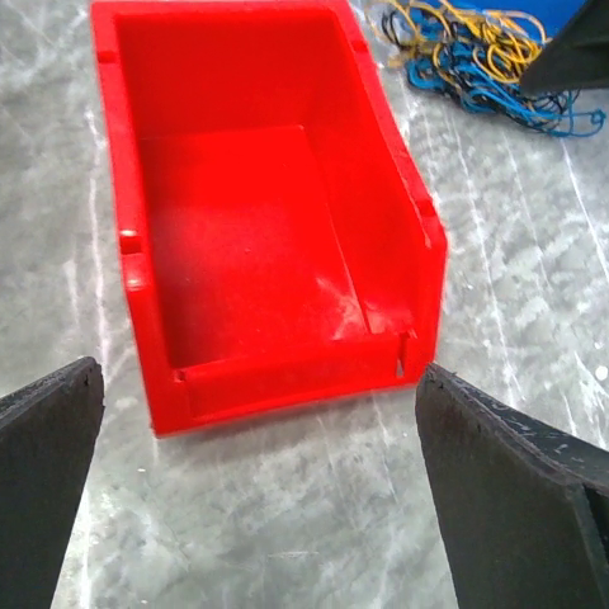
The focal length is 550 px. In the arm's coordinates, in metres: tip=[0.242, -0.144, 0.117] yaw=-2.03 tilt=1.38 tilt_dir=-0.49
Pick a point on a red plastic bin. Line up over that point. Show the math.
Red plastic bin: pixel (284, 244)
Going straight down, the gripper lands at: (227, 457)
Gap right in the image ≈ 0.023 m
Gap up in the image ≈ 0.109 m
Image right, in the arm's axes = (cos(yaw), sin(yaw)) = (cos(-2.03), sin(-2.03)) = (-0.443, -0.896)
Image up, in the arm's axes = (-sin(yaw), cos(yaw)) = (0.896, -0.443)
Move = gap right × image right + gap up × image up = 0.023 × (-0.443, -0.896) + 0.109 × (0.896, -0.443) = (0.087, -0.069) m
New position = tip + move = (0.242, -0.144) + (0.087, -0.069) = (0.329, -0.213) m
Distance to move = √(0.087² + (-0.069)²) = 0.111 m
Lined up to begin with (within 0.02 m)? 0.111 ≥ 0.02, so no
